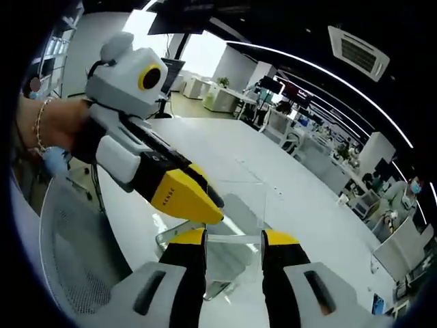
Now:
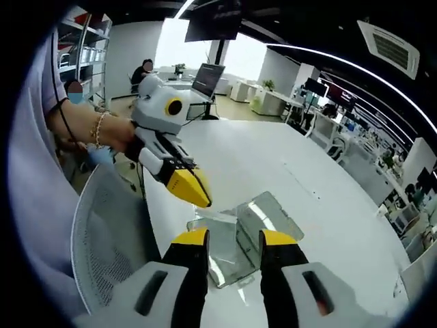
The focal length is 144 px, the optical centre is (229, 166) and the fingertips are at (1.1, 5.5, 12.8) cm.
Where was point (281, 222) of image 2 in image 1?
[251, 223]
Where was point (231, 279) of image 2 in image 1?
[215, 287]
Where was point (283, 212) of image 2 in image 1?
[251, 213]
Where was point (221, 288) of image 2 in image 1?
[206, 298]
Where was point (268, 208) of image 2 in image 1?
[235, 210]
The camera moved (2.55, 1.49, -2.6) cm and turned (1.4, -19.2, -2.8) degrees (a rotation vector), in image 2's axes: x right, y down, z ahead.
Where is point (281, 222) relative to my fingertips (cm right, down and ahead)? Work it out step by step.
In image 1: (251, 223)
Lens distortion: too large to triangulate
Estimated depth ~ 33.0 cm
Right of the camera ~ 13.3 cm
Down from the camera ~ 14.2 cm
Offset = (right, down, depth) - fingertips = (13.3, 14.2, 33.0) - (1.1, 5.5, 12.8) = (12.2, 8.7, 20.2) cm
Between the fingers? no
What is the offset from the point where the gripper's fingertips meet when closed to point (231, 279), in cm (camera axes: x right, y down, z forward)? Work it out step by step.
In image 1: (215, 287)
Lens distortion: too large to triangulate
Estimated depth ~ 21.9 cm
Right of the camera ~ 0.5 cm
Down from the camera ~ 22.1 cm
Offset = (right, down, depth) - fingertips = (0.5, 22.1, 21.9) - (1.1, 5.5, 12.8) = (-0.6, 16.6, 9.1) cm
Between the fingers? no
